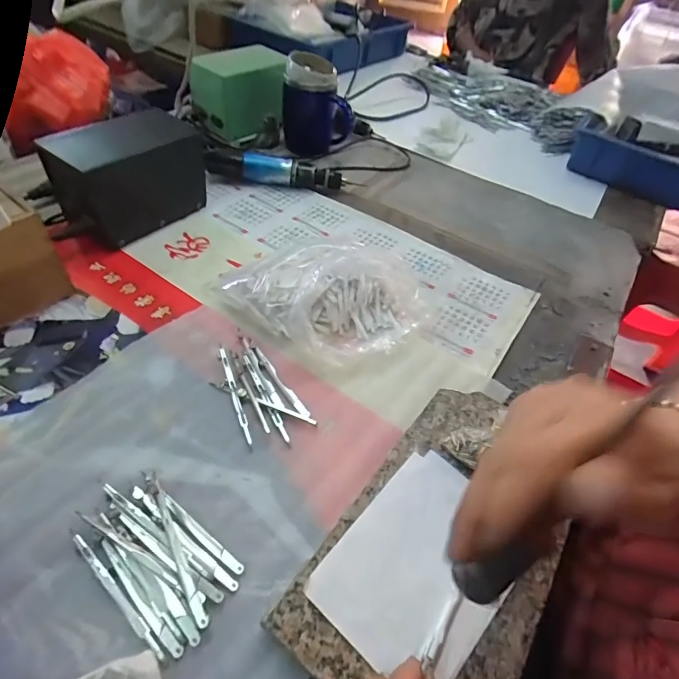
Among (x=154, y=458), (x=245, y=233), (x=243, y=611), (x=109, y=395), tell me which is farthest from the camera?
(x=245, y=233)

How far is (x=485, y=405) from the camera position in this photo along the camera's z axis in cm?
36.3

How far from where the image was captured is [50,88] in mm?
615

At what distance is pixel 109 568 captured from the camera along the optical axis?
278 mm

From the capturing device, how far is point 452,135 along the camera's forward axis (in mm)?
814

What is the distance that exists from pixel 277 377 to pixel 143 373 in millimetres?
124

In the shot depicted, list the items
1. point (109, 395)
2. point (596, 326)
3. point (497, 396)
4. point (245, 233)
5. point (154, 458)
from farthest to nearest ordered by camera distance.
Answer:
point (245, 233) > point (596, 326) > point (497, 396) > point (109, 395) > point (154, 458)

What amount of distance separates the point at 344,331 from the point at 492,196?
418 millimetres

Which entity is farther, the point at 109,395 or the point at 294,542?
the point at 109,395

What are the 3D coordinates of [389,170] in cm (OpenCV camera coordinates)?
(8.6, -29.1, 71.9)

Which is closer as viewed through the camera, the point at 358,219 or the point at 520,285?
the point at 520,285

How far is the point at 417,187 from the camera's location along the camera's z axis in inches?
27.25

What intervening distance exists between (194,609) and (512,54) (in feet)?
5.46

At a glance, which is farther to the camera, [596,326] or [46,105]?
[46,105]

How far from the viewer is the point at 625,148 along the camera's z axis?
712mm

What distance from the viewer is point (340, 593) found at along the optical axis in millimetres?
256

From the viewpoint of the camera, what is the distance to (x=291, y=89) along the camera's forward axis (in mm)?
668

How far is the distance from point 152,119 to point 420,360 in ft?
1.46

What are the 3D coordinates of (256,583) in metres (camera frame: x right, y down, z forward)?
(-0.056, 0.166, 0.284)

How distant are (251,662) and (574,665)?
0.711 feet

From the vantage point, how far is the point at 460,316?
0.48 meters

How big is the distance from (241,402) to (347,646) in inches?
7.87

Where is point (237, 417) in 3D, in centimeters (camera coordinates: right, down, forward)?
(-8.9, 6.8, 36.3)
